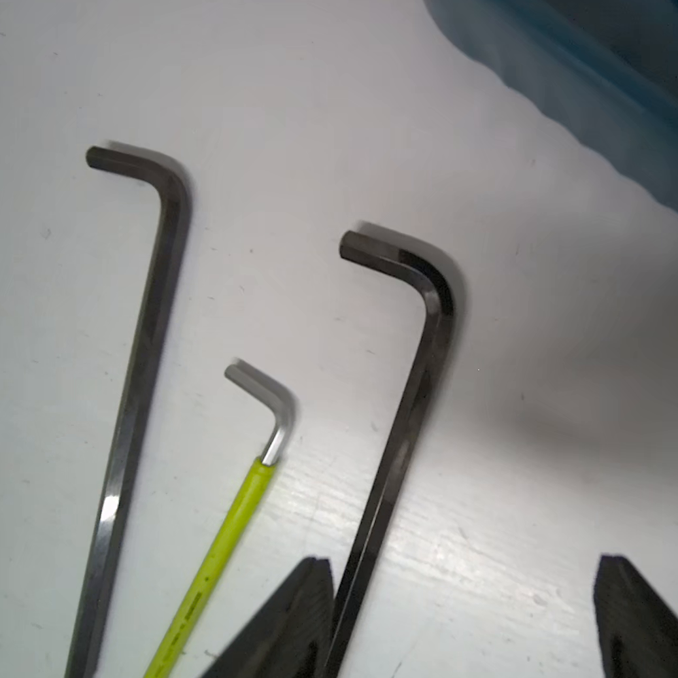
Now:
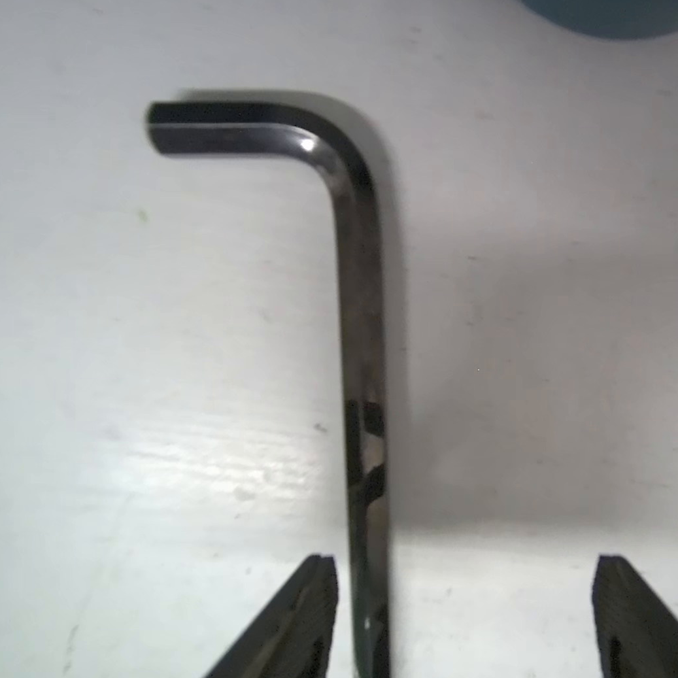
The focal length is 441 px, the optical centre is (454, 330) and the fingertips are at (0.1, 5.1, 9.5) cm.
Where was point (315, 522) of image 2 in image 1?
[584, 636]
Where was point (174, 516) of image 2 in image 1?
[486, 603]
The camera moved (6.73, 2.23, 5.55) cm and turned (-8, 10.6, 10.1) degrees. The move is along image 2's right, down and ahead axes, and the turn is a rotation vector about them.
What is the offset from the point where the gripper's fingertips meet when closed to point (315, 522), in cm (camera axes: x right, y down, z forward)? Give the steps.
Match in image 1: (584, 636)
Lens distortion: small
Corrected for the turn = (584, 636) rotated by (8, -10.6, -10.1) degrees = (533, 525)
Shift in x = 533 − 315 = 218 px
Pixels from centre = 533 − 454 = 79 px
Depth = (focal length × move right − pixels from centre × move ahead) ÷ shift = (441 × 6.73 − 79 × 5.55) ÷ 218 = (2967.93 − 438.45) ÷ 218 = 2529.48 ÷ 218 = 11.6 cm
Right of the camera ≈ -3.7 cm
Down from the camera ≈ 4.7 cm
Offset = (right, down, depth) − fingertips = (-3.7, 4.7, 11.6) − (0.1, 5.1, 9.5) = (-3.8, -0.4, 2.1) cm
Would the fingertips close on that exact spot? no
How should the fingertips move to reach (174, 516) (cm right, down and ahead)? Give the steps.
Match in image 1: (486, 603)
Lens distortion: small
Corrected for the turn = (486, 603) rotated by (8, -10.6, -10.1) degrees = (444, 521)
Shift in x = 444 − 174 = 270 px
Pixels from centre = 444 − 454 = -10 px
Depth = (focal length × move right − pixels from centre × move ahead) ÷ shift = (441 × 6.73 − (-10) × 5.55) ÷ 270 = (2967.93 − (-55.5)) ÷ 270 = 3023.43 ÷ 270 = 11.2 cm
Right of the camera ≈ -7.1 cm
Down from the camera ≈ 4.4 cm
Offset = (right, down, depth) − fingertips = (-7.1, 4.4, 11.2) − (0.1, 5.1, 9.5) = (-7.2, -0.7, 1.7) cm
Would the fingertips close on that exact spot? no
